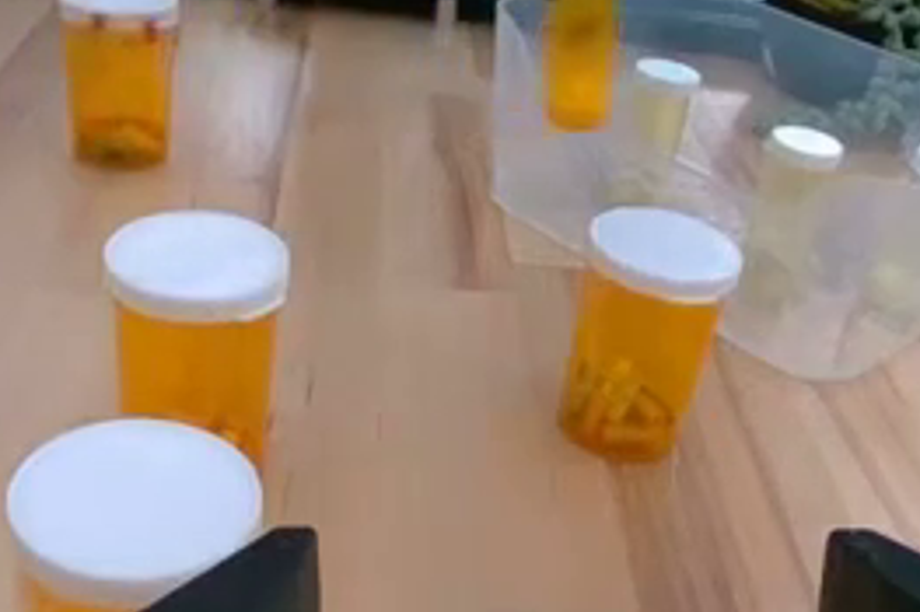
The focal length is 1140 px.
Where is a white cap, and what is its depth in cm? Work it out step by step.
Pixel: (194, 260)
Edges: (106, 265), (288, 265)
Apparent size = 288 - 106 = 182 px
True size: about 4.5 cm
Distance from the camera = focal length * true size / apparent size = 1140 * 4.5 / 182 = 28.2 cm
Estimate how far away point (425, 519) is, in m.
0.32
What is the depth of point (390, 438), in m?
0.35
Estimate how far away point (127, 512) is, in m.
0.21
